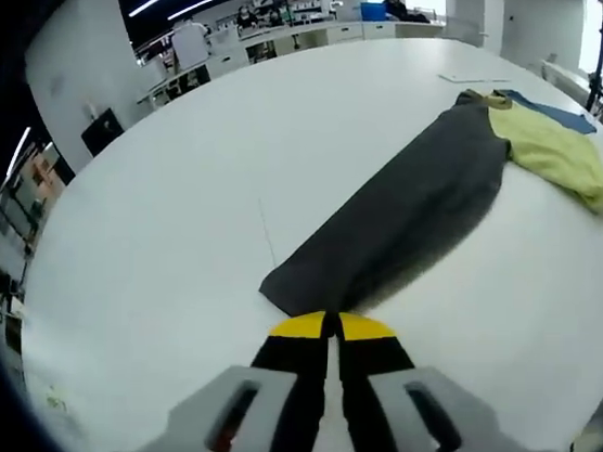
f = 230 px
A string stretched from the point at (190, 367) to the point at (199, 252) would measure 11.4 cm.
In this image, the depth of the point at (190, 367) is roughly 14.6 cm.
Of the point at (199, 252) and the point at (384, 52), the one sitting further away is the point at (384, 52).
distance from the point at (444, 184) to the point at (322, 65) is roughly 51.8 cm
